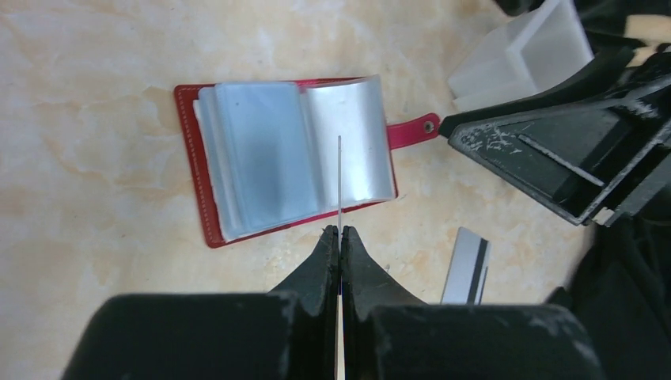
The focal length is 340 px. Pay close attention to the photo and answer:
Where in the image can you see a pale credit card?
(339, 182)

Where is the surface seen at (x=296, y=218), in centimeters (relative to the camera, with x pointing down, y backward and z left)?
(2.0, -23.7, 3.1)

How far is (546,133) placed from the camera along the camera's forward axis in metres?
0.18

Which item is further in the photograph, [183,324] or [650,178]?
[650,178]

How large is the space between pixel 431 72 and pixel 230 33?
0.19 meters

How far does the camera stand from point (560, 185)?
187 mm

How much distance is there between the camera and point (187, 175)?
0.700 ft

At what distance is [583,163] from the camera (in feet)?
0.60

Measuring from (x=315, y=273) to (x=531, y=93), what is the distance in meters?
0.27

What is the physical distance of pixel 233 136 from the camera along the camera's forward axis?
213 mm

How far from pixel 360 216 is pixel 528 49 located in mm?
257

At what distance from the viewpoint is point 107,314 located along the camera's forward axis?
34 mm

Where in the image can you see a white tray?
[522, 55]

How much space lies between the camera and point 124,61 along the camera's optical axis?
0.646 feet

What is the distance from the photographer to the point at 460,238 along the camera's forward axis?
1.131 feet

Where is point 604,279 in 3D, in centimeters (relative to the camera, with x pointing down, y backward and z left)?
(11.6, -44.2, -34.4)

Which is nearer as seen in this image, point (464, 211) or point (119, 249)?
point (119, 249)

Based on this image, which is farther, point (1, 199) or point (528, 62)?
point (528, 62)

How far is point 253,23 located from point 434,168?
0.660 feet
